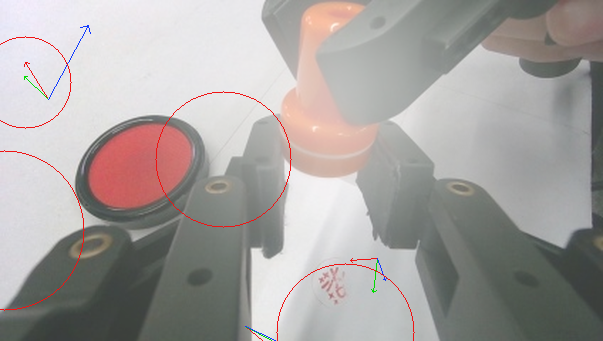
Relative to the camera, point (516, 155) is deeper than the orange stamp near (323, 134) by 3.7 inches.
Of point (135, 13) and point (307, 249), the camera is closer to point (307, 249).
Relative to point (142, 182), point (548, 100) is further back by 1.8 inches.
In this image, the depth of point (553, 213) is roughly 6.4 inches.
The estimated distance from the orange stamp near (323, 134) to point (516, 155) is 6.1 inches.
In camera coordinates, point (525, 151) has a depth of 7.3 inches.
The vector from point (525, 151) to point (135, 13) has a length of 12.5 inches.
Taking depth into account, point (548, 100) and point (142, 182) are 10.3 inches apart.
